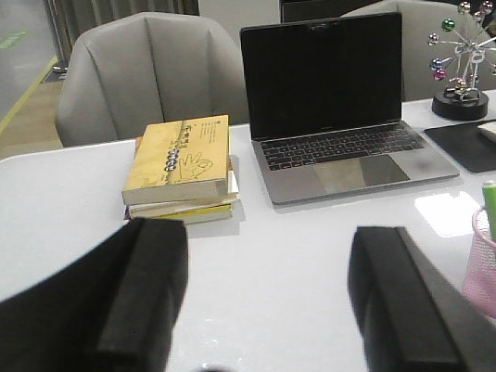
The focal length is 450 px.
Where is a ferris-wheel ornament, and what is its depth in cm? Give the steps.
Position in the image: (462, 102)
Edges: (445, 116), (483, 1)
Size in the image = √((483 − 445)² + (116 − 1)²) = 121 px
True size ≈ 22.1 cm
Distance = focal length × true size / size in the image = 450 × 22.1 / 121 = 82.2 cm
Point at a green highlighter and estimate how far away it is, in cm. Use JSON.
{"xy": [490, 192], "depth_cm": 48.2}
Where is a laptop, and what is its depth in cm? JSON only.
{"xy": [330, 134], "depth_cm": 85.6}
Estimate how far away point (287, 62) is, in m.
0.82
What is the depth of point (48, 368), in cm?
6.4
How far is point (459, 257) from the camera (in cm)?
57.0
